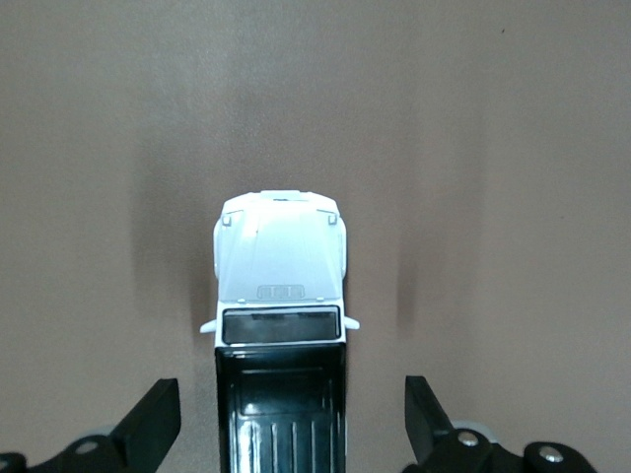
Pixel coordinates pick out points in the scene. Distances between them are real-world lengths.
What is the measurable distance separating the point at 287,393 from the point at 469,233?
0.360ft

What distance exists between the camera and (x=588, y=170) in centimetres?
17.9

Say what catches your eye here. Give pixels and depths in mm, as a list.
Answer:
- jeep toy (282, 324): 133 mm

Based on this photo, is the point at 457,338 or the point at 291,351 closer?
the point at 291,351

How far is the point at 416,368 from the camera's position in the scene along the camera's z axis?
0.18 metres

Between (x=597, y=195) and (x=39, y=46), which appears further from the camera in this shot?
(x=597, y=195)

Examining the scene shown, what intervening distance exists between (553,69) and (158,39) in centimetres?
17.5

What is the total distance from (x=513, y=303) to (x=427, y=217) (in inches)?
2.38

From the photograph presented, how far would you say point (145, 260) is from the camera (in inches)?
6.57

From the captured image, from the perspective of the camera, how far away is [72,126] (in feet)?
0.52

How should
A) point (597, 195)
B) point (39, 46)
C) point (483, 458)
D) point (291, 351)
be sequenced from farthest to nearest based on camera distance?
point (597, 195) → point (39, 46) → point (291, 351) → point (483, 458)

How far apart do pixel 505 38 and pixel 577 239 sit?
0.328 feet

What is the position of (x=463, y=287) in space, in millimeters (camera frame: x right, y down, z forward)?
(69, 22, 180)

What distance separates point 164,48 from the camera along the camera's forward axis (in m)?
0.16

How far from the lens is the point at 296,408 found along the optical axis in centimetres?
12.9

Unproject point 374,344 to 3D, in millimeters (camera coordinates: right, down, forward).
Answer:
(26, 49, 179)

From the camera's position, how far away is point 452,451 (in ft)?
0.33

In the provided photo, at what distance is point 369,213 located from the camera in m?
0.17
